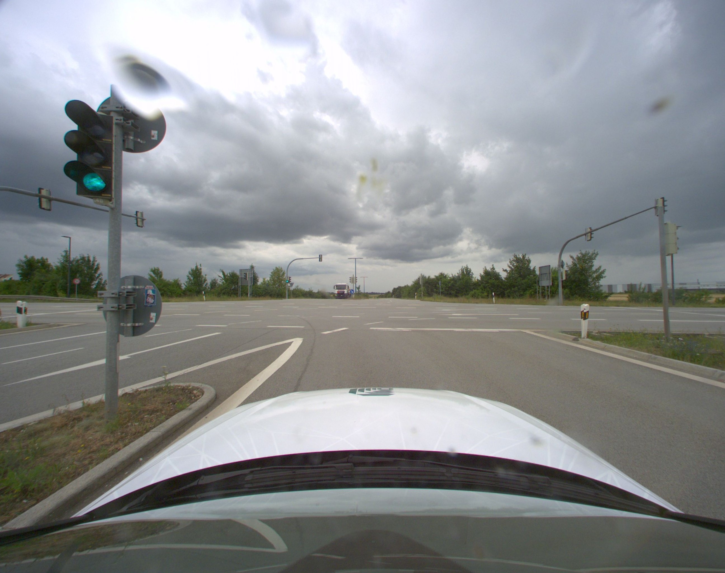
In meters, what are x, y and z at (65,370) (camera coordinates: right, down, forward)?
(-5.75, 1.61, 5.16)

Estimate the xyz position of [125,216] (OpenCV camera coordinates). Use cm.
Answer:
(-293, -81, 328)

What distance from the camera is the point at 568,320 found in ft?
41.3

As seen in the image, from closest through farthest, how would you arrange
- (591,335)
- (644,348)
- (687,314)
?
(644,348)
(591,335)
(687,314)

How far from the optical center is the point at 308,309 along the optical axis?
18.6 m

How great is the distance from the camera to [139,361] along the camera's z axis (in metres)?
5.78

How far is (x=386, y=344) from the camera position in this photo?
730cm

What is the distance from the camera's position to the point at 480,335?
8.59m

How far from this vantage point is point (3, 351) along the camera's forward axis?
6.83m

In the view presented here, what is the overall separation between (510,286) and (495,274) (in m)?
3.48

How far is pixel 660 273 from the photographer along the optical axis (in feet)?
26.0

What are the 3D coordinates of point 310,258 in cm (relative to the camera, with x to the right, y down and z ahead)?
(-852, -390, 4044)

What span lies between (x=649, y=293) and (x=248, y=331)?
39.8 metres

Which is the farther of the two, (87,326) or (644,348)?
(87,326)

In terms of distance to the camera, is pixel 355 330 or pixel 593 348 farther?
pixel 355 330

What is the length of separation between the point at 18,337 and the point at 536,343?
15779mm

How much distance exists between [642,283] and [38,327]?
4629 cm

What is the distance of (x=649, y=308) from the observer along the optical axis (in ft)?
64.9

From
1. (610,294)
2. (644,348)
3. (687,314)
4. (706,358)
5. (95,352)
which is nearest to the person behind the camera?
(706,358)

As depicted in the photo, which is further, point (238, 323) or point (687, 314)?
point (687, 314)

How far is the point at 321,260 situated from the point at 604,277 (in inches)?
1377

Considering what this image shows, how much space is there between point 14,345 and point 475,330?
13.8m

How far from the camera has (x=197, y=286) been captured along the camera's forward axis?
39.6 m
